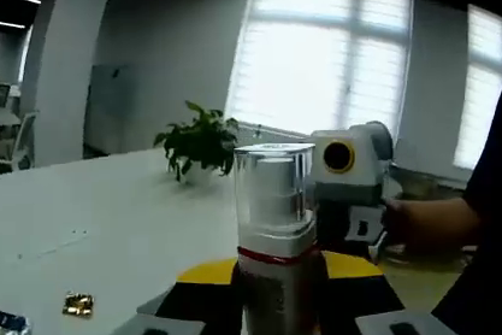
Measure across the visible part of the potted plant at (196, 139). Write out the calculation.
Actual span ≈ 32.9 cm
Edge pixels: (185, 179), (206, 109)
Span in the image = √((206 - 185)² + (179 - 109)²) = 73 px
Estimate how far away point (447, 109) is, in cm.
210.0
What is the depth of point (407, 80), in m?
2.192
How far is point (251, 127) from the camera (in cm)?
261.9
